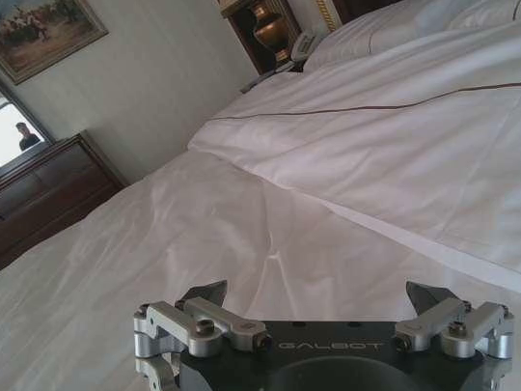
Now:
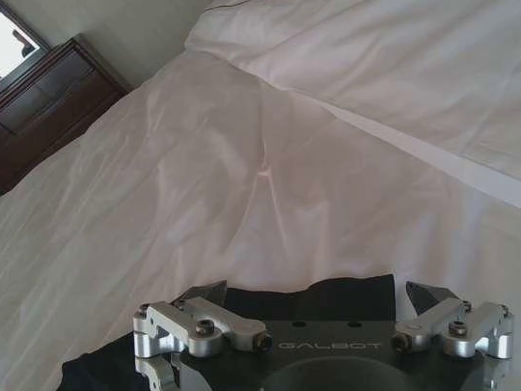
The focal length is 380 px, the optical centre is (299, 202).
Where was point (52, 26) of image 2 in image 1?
[59, 122]
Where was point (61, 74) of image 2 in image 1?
[61, 165]
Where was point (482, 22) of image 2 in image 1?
[445, 148]
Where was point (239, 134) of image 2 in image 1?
[246, 224]
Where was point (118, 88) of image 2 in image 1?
[115, 182]
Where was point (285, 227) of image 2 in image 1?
[294, 299]
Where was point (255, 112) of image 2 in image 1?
[260, 206]
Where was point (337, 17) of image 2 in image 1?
[335, 136]
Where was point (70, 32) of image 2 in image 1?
[76, 128]
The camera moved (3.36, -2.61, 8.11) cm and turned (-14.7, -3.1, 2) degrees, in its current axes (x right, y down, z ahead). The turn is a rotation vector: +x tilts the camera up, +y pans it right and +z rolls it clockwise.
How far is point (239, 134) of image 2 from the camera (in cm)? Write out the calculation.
Same point in image 1: (246, 224)
Lens distortion: small
With the camera's turn undone = (246, 224) rotated by (14.7, 3.1, -2) degrees = (265, 127)
Shift in x = 265 - 239 = 26 px
Pixels from centre = 265 - 299 = -34 px
Depth = (focal length * move right - pixels from centre * move ahead) / shift = (380 * 3.36 - (-34) * 8.11) / 26 = (1276.8 - (-275.74)) / 26 = 1552.54 / 26 = 59.7 cm
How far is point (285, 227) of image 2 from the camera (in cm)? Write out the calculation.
Same point in image 1: (294, 299)
Lens distortion: small
With the camera's turn undone = (294, 299) rotated by (14.7, 3.1, -2) degrees = (316, 199)
Shift in x = 316 - 285 = 31 px
Pixels from centre = 316 - 299 = 17 px
Depth = (focal length * move right - pixels from centre * move ahead) / shift = (380 * 3.36 - 17 * 8.11) / 31 = (1276.8 - 137.87) / 31 = 1138.93 / 31 = 36.7 cm
